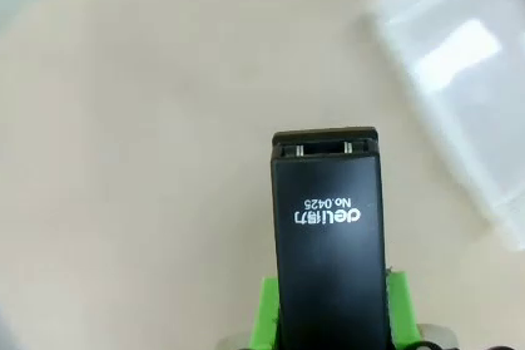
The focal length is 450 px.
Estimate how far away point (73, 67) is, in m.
0.384
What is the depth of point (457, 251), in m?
0.383
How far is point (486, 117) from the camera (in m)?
0.370
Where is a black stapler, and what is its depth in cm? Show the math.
Pixel: (327, 276)
Opposite edges: (280, 296), (386, 289)
Size in pixels = sqrt((386 - 280)^2 + (296 - 289)^2) = 106 px
Physical size ≈ 2.9 cm
Depth = focal length * physical size / size in pixels = 450 * 2.9 / 106 = 12.3 cm
